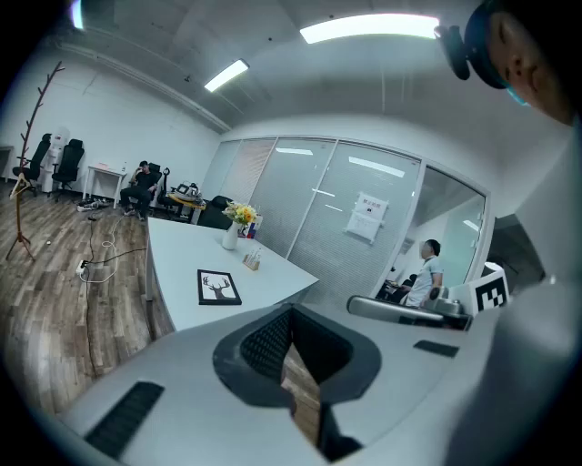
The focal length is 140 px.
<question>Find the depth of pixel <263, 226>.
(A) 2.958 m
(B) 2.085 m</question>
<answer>B</answer>
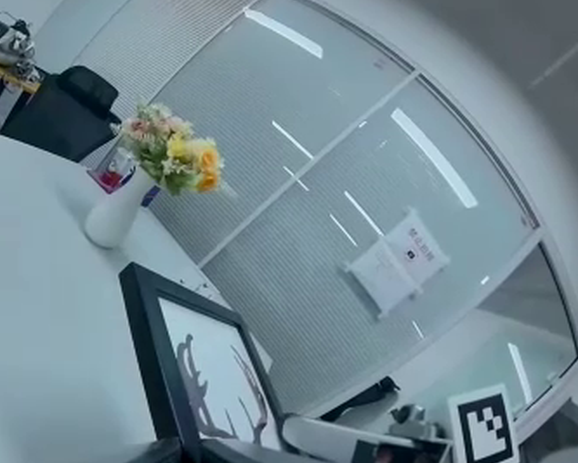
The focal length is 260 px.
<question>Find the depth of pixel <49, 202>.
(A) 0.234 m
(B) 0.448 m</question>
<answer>B</answer>
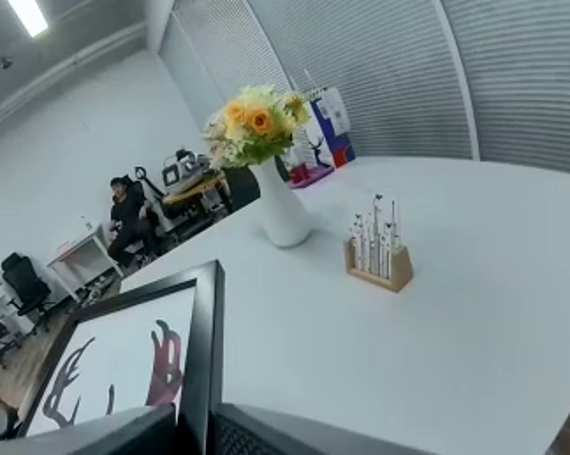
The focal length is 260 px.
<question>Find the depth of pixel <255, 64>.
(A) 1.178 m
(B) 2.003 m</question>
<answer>B</answer>
